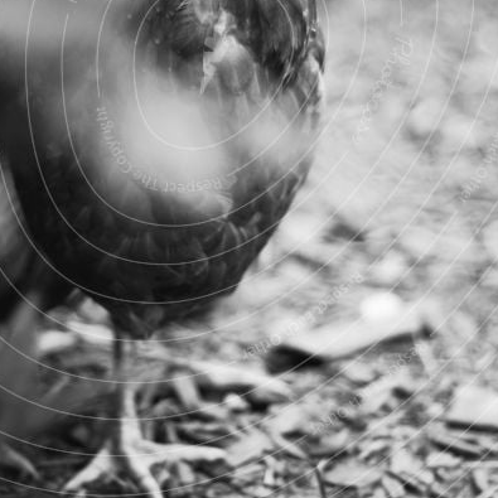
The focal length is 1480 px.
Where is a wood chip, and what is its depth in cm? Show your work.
Position in the image: (358, 333)
Edges: (275, 352), (434, 317)
Apparent span = √((434 − 275)² + (352 − 317)²) = 163 px
Real span ≈ 8.0 cm
Depth = focal length × real span ÷ apparent span = 1480 × 8.0 ÷ 163 = 72.6 cm
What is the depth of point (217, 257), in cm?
70.4
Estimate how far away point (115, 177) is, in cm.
69.1
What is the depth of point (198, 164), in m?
0.69
